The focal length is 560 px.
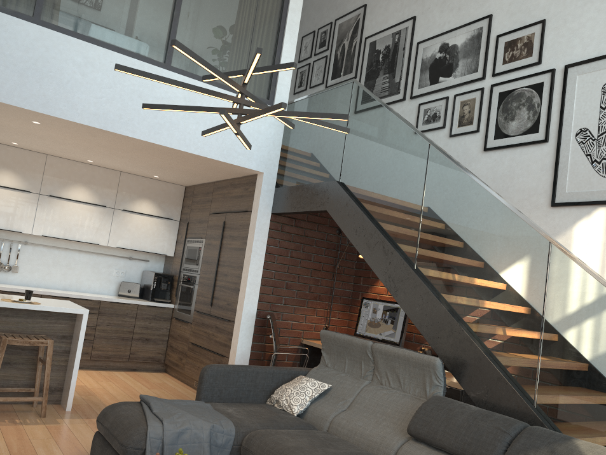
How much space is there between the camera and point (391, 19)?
6718 mm

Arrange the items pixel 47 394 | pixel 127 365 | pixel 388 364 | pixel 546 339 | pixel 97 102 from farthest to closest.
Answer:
pixel 127 365, pixel 97 102, pixel 47 394, pixel 388 364, pixel 546 339

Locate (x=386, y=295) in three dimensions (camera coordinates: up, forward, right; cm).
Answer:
(-72, 597, 89)

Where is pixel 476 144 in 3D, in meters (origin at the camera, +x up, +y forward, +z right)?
(0.78, 5.30, 1.64)

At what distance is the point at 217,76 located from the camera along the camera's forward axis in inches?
101

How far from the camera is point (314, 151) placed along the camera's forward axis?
17.9ft

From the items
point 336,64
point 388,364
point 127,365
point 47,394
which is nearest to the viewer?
point 388,364

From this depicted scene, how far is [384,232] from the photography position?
441cm

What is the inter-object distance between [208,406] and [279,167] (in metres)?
2.90

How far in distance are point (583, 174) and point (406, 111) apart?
230cm

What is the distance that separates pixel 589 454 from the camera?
101 inches

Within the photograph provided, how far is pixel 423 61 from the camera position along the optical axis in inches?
240

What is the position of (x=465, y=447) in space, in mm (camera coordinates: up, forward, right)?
(-1159, 2961, 857)

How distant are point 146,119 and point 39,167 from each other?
2.17 m

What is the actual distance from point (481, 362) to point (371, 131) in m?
2.18

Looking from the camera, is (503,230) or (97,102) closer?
(503,230)

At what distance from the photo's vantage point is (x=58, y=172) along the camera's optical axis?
21.8 ft

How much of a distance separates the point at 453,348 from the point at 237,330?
8.64 feet

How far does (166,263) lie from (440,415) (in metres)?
5.14

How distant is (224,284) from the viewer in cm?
608

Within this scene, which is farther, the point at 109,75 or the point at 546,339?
the point at 109,75

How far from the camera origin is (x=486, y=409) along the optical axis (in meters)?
3.33

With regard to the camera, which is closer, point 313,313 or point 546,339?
point 546,339
